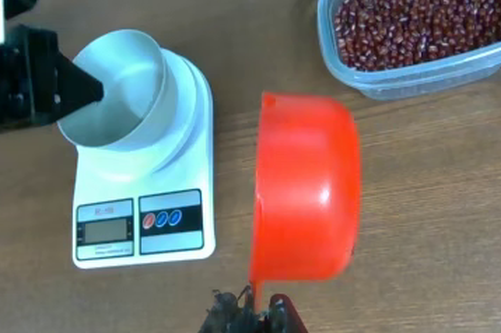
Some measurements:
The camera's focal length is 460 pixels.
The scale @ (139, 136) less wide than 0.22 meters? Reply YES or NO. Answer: YES.
